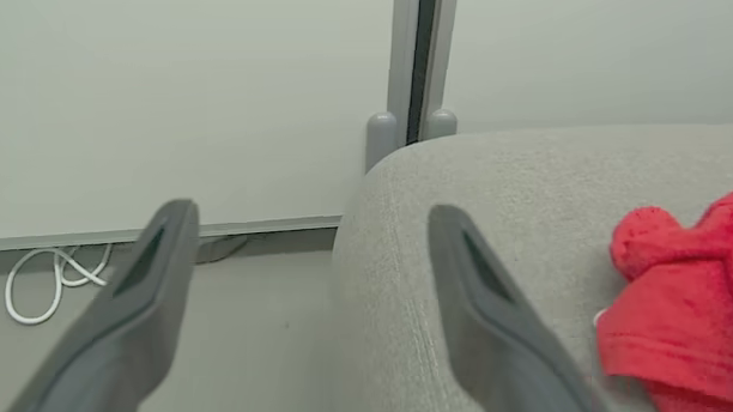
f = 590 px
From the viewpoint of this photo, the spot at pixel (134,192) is 0.761 meters away.
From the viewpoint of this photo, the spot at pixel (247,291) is 0.821 meters away.
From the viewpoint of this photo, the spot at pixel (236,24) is 0.657 meters away.
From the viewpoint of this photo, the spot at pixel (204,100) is 0.704 meters away.
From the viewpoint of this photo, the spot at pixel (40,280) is 0.810 meters away.
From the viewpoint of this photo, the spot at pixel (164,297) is 0.083 meters away.
